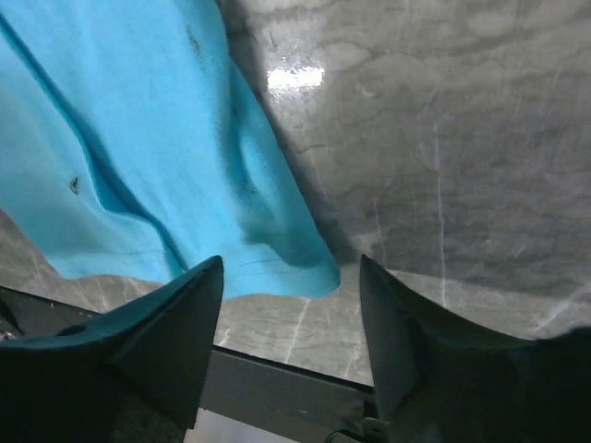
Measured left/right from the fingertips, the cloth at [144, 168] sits 6.8 cm to the left.
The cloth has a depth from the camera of 16.6 cm.
